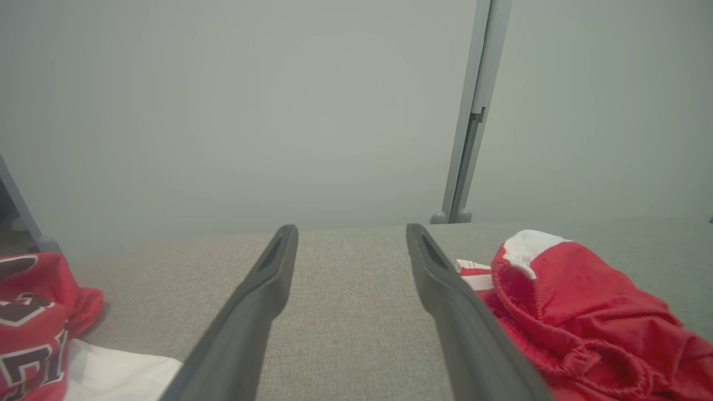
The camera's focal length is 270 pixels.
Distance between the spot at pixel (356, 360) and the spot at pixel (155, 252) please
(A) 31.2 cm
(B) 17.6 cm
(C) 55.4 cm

A

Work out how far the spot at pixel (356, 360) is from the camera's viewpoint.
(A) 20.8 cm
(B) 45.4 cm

A

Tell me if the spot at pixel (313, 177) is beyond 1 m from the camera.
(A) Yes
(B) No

B

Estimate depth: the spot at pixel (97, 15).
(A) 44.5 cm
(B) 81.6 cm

A

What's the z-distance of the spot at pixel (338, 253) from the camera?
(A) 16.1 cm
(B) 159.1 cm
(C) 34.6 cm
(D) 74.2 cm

C

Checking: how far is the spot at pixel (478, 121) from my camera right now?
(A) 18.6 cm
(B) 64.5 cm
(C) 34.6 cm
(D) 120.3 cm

B

